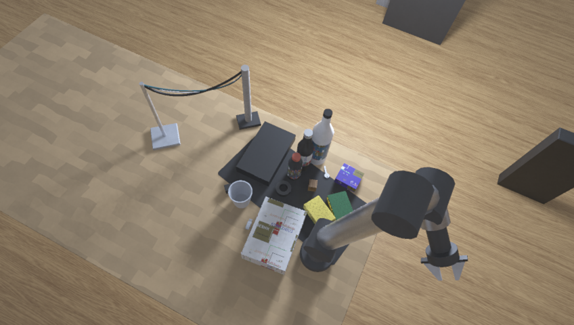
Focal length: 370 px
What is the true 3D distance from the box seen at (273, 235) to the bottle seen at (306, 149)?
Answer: Roughly 1.0 ft.
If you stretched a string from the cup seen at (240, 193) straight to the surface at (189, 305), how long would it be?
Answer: Best guess: 1.4 ft.
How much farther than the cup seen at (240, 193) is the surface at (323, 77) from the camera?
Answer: Around 4.2 ft deeper.
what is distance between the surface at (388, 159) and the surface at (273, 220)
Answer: I get 4.3 ft.
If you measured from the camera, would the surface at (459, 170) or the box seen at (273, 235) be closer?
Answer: The box seen at (273, 235) is closer to the camera.
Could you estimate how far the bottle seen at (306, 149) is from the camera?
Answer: The camera is 4.2 ft from the bottle seen at (306, 149).
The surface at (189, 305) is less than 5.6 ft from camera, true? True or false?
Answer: true
